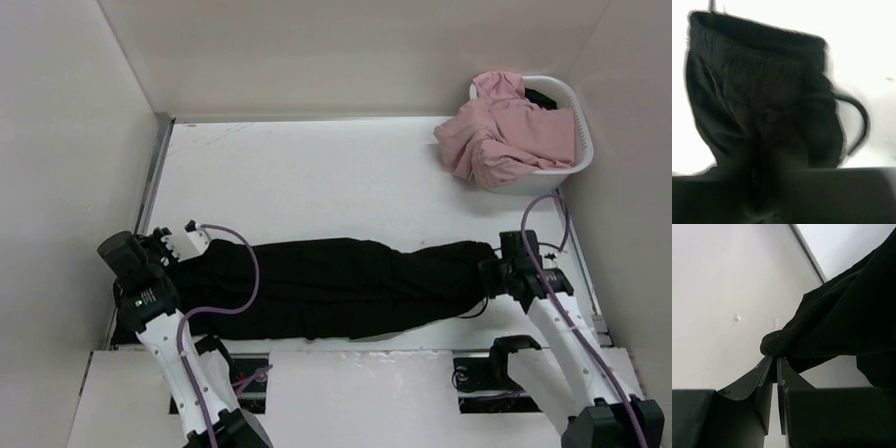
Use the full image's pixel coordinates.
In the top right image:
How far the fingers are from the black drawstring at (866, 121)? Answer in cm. 9.4
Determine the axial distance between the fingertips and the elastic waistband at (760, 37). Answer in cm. 6.4
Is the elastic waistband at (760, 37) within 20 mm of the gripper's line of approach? No
